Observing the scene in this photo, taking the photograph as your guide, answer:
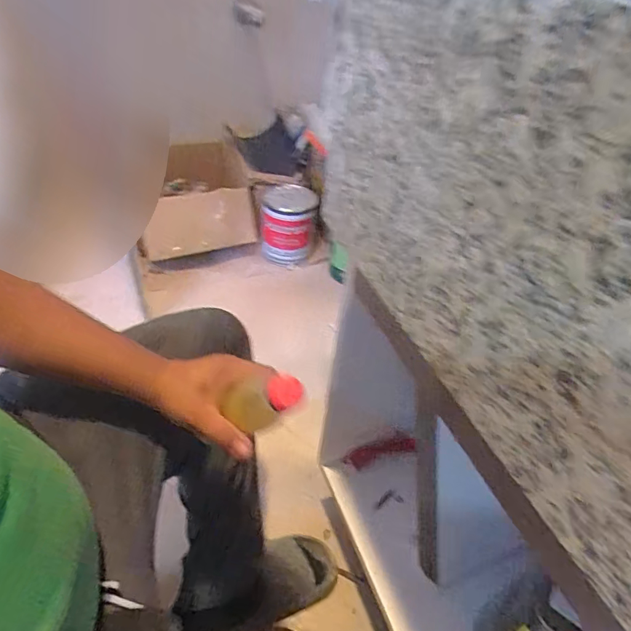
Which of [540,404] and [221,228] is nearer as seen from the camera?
[540,404]

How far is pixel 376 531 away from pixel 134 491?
18.15 inches

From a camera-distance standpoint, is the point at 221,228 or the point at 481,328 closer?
the point at 481,328

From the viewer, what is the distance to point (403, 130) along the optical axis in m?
0.306

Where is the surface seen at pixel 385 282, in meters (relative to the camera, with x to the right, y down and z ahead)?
(0.057, -0.027, 0.373)

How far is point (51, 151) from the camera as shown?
1583 mm

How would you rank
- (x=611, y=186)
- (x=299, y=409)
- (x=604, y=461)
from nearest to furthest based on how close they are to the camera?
(x=611, y=186)
(x=604, y=461)
(x=299, y=409)

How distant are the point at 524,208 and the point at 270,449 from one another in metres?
0.909

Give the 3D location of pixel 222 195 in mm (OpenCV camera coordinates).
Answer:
(-299, -389, 1483)

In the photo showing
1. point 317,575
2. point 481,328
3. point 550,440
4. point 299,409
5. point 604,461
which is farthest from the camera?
point 299,409

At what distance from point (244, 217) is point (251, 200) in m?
0.061

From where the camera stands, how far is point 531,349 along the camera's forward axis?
0.240 meters

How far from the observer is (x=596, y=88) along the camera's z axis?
0.588 feet

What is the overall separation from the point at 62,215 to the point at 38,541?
160.3 cm

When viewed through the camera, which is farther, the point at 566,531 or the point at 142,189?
the point at 142,189

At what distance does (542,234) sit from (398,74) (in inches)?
5.97

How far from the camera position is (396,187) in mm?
331

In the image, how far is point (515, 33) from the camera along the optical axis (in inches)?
8.33

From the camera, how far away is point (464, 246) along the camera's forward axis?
271 millimetres

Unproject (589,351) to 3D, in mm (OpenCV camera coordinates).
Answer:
(124, 16, 207)

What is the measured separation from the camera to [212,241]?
1.481m

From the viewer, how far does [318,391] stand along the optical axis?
1.131m

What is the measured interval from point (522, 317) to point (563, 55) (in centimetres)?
12.1
